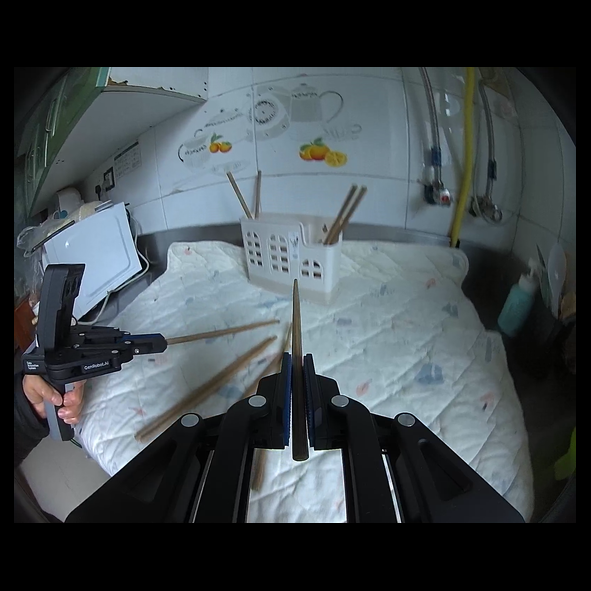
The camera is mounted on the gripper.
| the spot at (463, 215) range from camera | 33.8 cm |
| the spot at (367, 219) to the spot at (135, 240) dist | 68.8 cm |
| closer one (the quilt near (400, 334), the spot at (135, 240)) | the quilt near (400, 334) |
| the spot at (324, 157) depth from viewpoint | 36.9 cm |
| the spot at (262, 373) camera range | 26.2 cm |
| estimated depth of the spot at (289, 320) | 34.8 cm |
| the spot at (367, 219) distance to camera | 42.4 cm |
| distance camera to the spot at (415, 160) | 31.6 cm |
